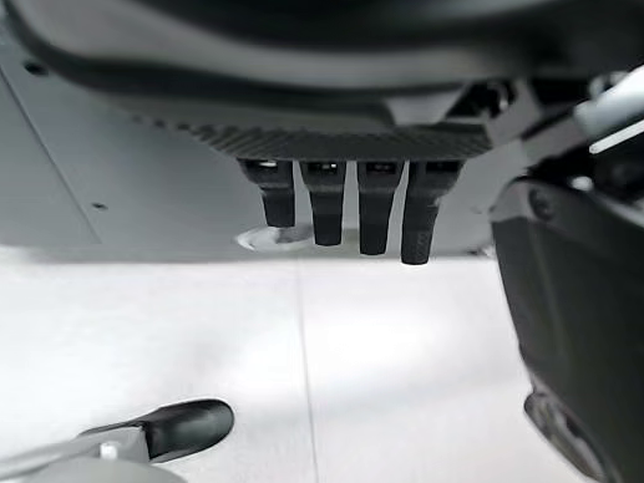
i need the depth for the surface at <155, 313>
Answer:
Around 551 mm
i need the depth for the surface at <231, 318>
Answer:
Around 576 mm
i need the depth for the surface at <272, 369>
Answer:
Around 565 mm
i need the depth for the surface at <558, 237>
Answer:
Around 70 mm
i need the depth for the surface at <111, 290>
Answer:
Around 546 mm
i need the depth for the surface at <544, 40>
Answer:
Around 51 mm
